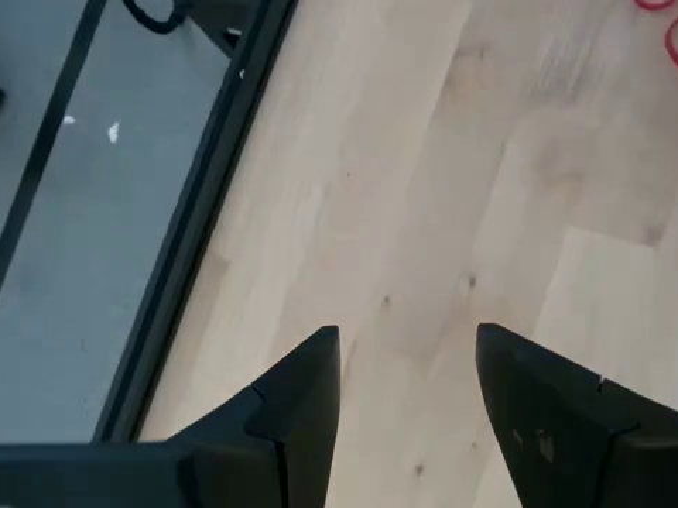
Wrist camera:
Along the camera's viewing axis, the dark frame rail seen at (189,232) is twenty-nine centimetres out.
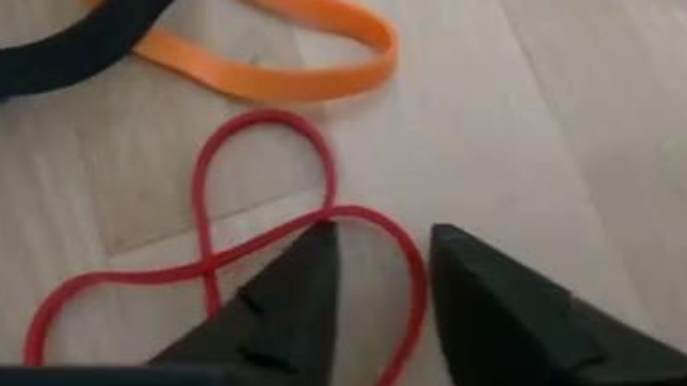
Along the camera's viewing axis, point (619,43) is eleven centimetres out.
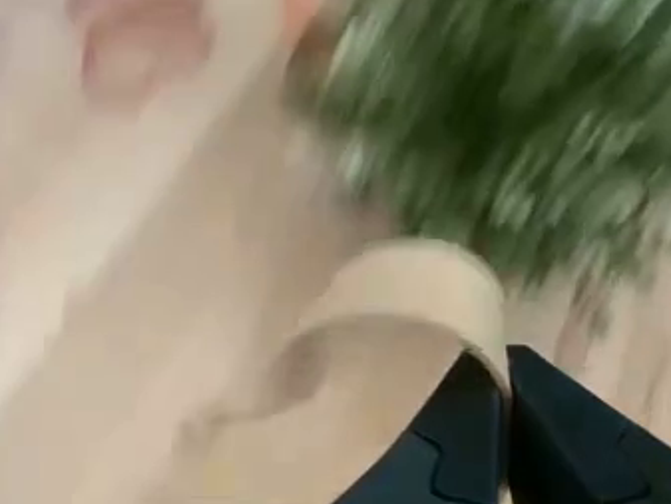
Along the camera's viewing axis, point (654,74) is nineteen centimetres out.
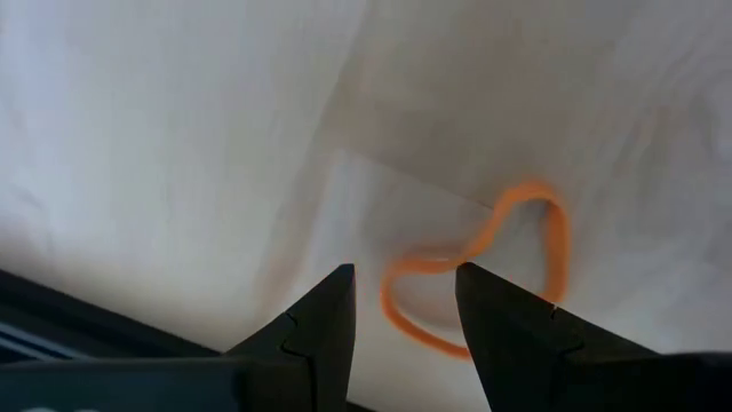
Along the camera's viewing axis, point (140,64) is ten centimetres out.
